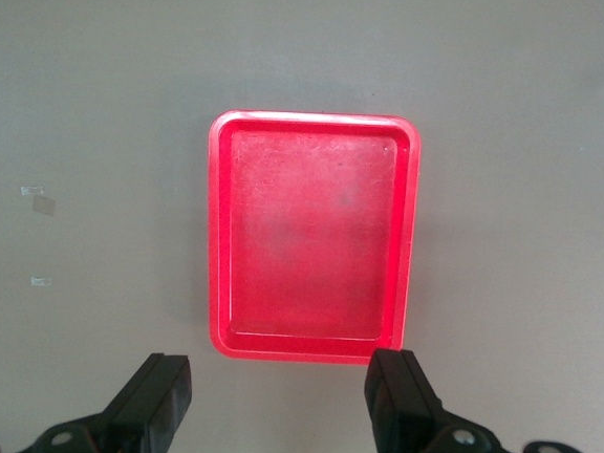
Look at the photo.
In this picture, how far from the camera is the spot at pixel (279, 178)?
54.5 cm
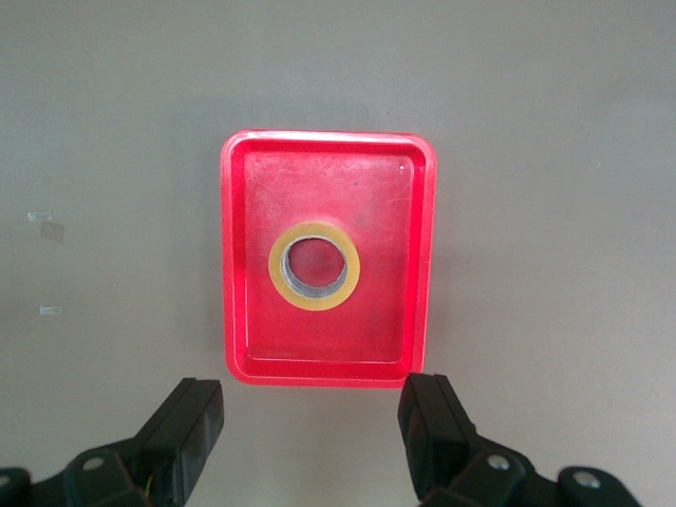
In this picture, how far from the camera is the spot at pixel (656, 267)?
55.1 cm
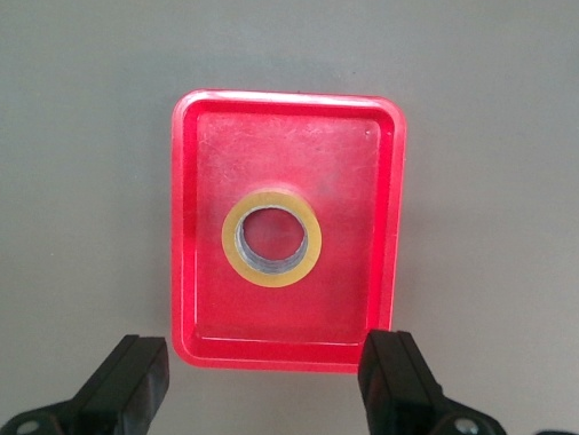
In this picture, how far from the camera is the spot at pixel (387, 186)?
51.8 cm
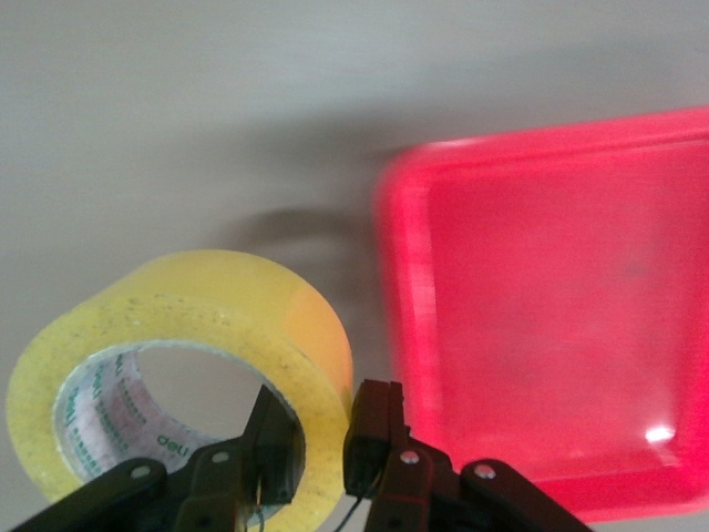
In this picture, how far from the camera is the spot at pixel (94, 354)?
12.0 cm
